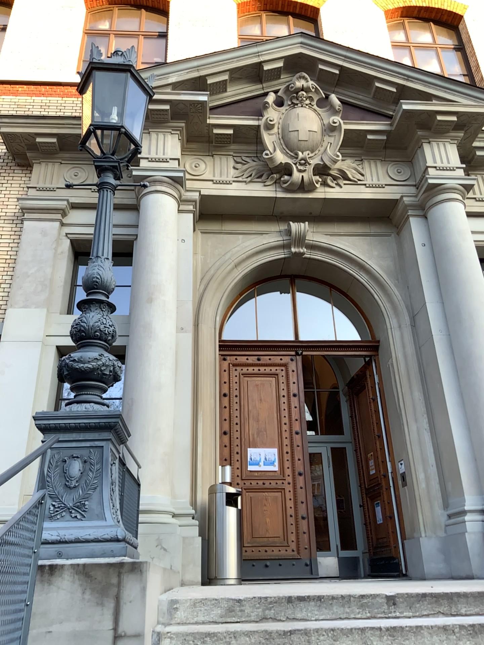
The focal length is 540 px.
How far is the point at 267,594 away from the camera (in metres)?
2.97

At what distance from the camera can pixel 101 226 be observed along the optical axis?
3711 mm

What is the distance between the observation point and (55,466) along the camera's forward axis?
2.66 metres

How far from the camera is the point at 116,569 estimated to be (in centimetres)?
246

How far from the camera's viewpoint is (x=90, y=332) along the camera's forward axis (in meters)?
3.32

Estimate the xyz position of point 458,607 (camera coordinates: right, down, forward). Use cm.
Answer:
(122, 164, 300)

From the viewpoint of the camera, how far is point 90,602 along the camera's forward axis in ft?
7.82

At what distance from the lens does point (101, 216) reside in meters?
3.73

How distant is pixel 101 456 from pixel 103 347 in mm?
684

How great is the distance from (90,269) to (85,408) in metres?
0.97

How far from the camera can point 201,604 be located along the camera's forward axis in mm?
2938

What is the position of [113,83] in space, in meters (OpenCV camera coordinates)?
(-1.00, -1.82, 4.20)

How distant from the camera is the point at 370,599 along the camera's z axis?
9.90 ft

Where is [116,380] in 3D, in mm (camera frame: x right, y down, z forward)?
(-762, 394, 3264)

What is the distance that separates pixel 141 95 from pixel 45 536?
3620 mm
